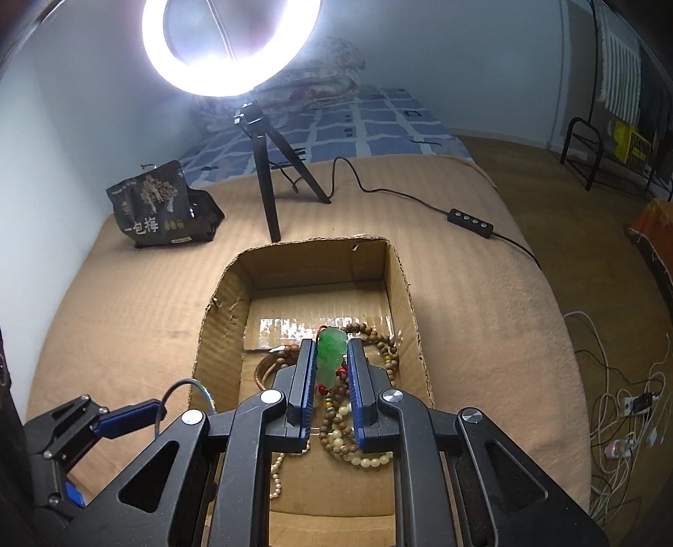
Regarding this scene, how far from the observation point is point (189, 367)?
25.3 cm

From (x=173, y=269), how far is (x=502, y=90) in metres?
1.864

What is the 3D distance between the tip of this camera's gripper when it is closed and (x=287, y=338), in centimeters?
13.6

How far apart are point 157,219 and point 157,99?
75.4 cm

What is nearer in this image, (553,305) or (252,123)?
(553,305)

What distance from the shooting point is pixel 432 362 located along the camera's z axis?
0.732 feet

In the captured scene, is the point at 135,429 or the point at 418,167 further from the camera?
the point at 418,167

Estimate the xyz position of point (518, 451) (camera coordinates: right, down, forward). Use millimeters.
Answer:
(53, 48, 46)

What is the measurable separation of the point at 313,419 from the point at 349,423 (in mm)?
34

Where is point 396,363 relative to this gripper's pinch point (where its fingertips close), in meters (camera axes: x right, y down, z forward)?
(0.057, 0.038, 0.088)

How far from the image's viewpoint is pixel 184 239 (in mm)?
391

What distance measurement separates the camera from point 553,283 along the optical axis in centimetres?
60.6

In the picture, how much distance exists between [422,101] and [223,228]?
1.437 m

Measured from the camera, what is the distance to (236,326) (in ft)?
0.827

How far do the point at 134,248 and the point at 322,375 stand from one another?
0.538m

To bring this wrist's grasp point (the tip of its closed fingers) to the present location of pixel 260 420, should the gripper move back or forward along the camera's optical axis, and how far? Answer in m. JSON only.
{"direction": "back", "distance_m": 0.063}

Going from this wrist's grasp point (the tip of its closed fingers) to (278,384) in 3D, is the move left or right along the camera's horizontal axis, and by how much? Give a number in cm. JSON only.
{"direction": "left", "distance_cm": 2.1}

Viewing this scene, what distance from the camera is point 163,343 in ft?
0.912

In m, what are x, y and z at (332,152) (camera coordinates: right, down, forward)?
(0.004, -0.304, 0.564)

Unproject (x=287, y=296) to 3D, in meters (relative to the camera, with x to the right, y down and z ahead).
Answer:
(-0.048, 0.018, 0.289)

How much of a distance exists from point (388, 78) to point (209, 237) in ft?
4.544

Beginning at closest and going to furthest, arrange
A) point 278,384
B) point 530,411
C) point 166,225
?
point 278,384 → point 530,411 → point 166,225

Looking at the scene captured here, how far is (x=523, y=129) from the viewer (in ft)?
3.815

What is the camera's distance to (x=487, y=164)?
3.526 ft

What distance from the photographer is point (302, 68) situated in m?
0.759

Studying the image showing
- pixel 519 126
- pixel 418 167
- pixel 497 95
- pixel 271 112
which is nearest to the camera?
pixel 418 167
